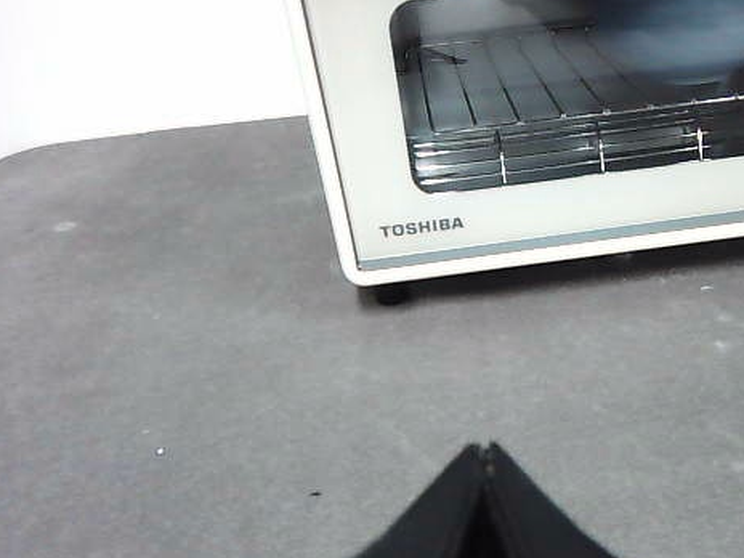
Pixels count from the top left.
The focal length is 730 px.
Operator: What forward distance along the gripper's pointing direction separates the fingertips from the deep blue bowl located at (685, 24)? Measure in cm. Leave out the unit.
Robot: 24.6
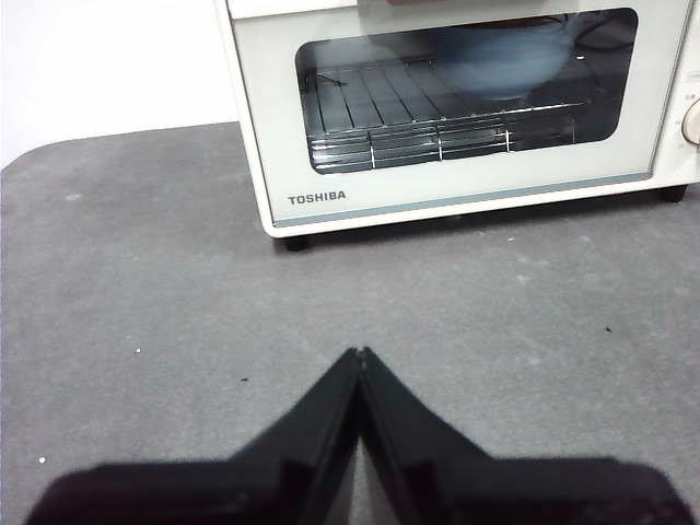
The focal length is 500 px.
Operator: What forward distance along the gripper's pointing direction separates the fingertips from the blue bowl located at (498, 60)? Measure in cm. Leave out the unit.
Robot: 24.5
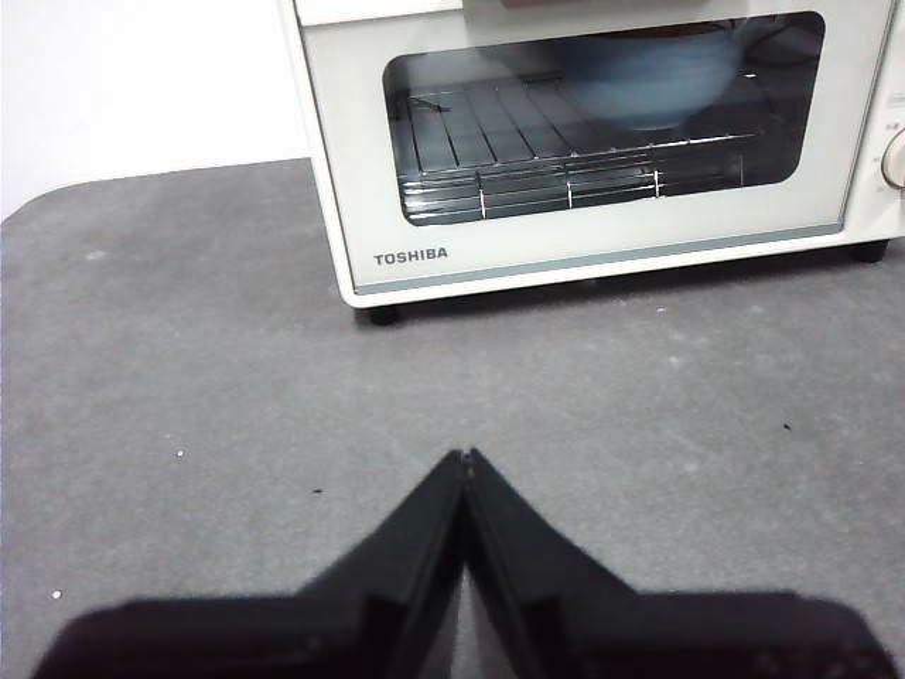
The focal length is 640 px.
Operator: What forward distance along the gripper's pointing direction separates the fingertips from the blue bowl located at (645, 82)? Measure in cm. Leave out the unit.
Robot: 24.7
